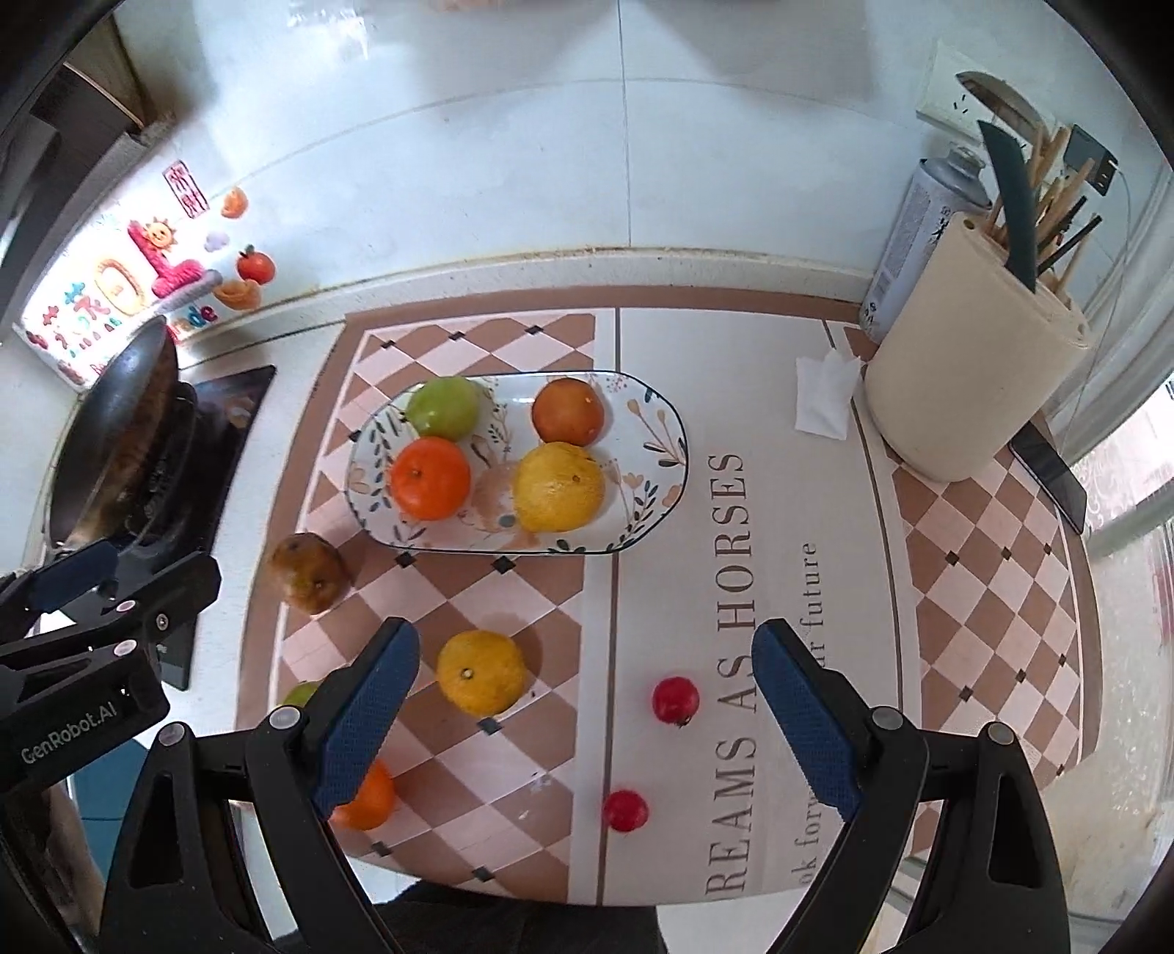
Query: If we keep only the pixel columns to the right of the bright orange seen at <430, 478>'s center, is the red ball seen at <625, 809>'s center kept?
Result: Yes.
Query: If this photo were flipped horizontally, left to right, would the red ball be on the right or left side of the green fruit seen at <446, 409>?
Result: Left.
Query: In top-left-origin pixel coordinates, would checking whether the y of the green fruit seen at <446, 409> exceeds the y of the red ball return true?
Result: No.
